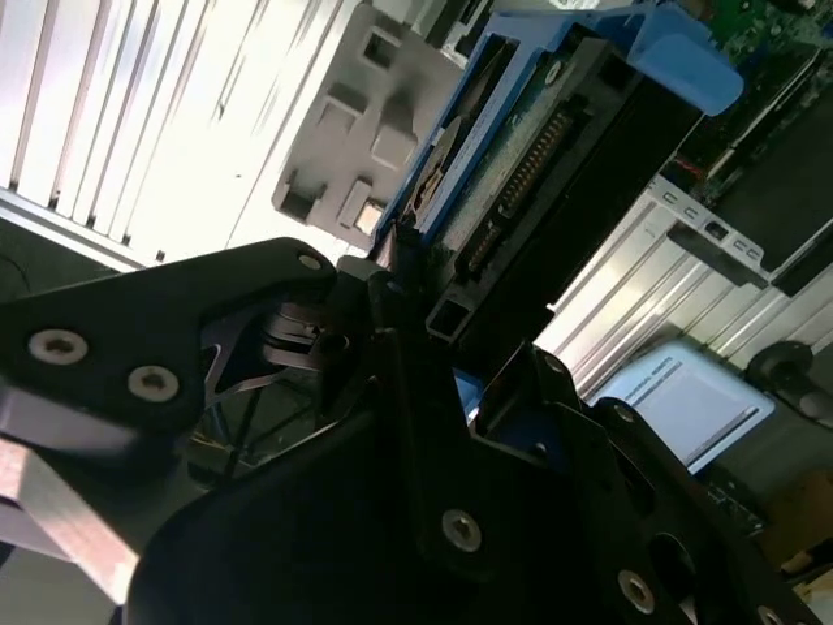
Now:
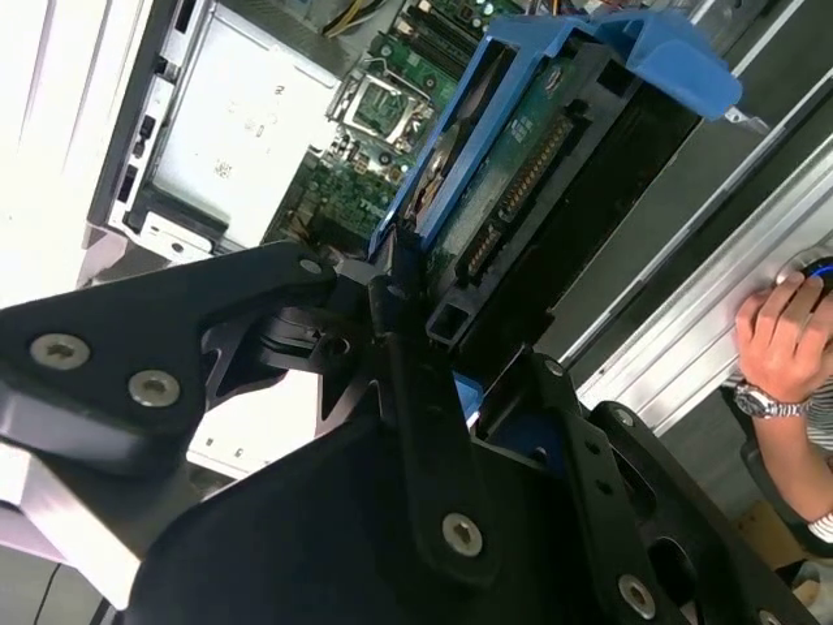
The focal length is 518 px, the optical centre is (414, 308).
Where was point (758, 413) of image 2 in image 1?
out of view
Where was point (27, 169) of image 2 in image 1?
[254, 48]
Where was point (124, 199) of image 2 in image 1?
[465, 20]
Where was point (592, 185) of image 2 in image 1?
moved
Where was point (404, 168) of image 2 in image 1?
hidden
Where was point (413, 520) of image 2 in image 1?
on the gripper
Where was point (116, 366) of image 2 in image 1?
on the gripper
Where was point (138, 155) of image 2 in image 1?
out of view
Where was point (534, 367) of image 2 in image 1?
on the gripper
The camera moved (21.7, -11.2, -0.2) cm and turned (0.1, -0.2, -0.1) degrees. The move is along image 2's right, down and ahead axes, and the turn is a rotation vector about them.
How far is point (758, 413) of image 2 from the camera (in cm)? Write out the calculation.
Same point in image 1: out of view, so can't triangulate
Depth ≈ 61.3 cm
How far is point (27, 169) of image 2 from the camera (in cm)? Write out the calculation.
Same point in image 1: (254, 48)
Lens distortion: small
Corrected for the turn = (254, 48) rotated by (-0.1, 0.2, 0.1) degrees = (257, 49)
Parallax in x = 257 − 27 = 230 px
Pixels from centre = 257 − 414 = -157 px
Depth = (focal length × move right − pixels from centre × move ahead) ÷ parallax = (518 × 21.7 − (-157) × (-0.2)) ÷ 230 = (11240.6 − 31.4) ÷ 230 = 11209.2 ÷ 230 = 48.7 cm
